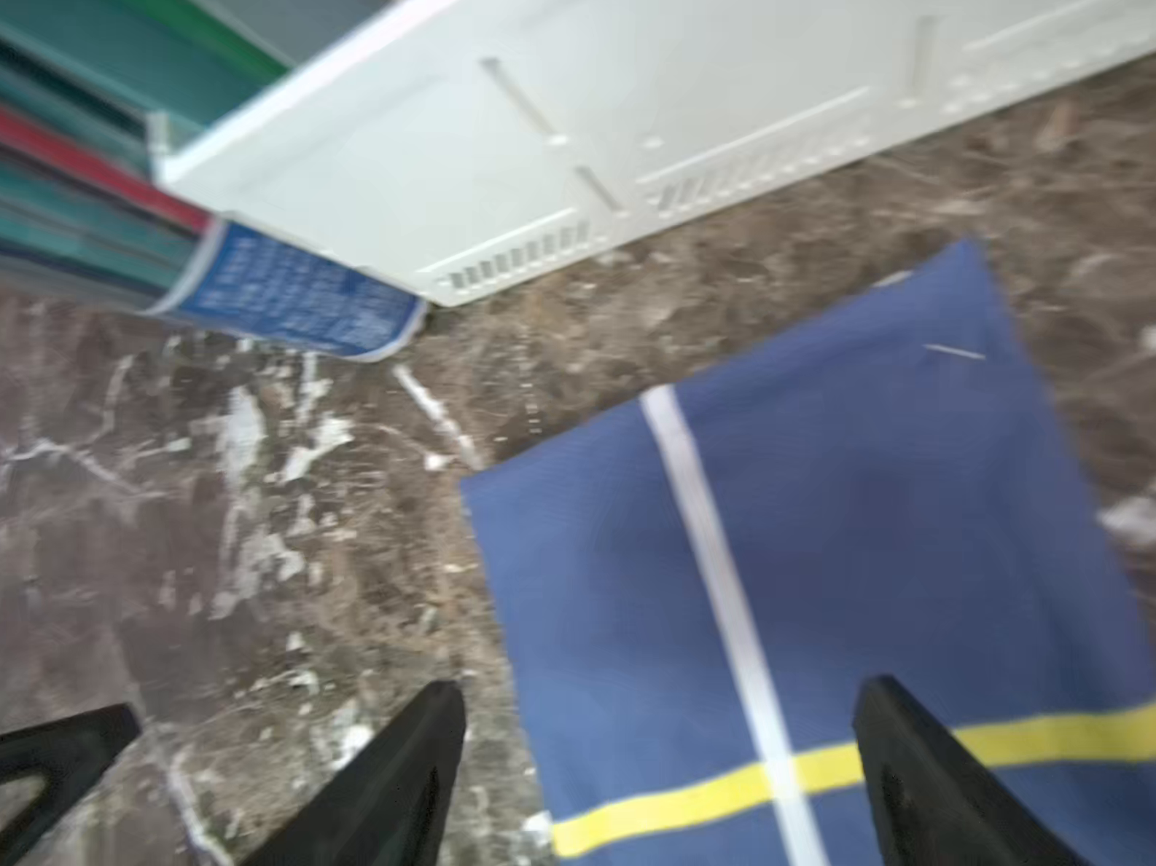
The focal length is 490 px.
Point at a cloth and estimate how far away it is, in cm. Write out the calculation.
Pixel: (845, 488)
Endpoints: (547, 803), (1111, 550)
Size in pixels = sqrt((1111 - 547)^2 + (803 - 550)^2) = 618 px
True size ≈ 16.9 cm
Distance = focal length * true size / size in pixels = 490 * 16.9 / 618 = 13.4 cm
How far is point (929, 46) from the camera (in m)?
0.107
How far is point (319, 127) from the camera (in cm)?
10.2
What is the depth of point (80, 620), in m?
0.276
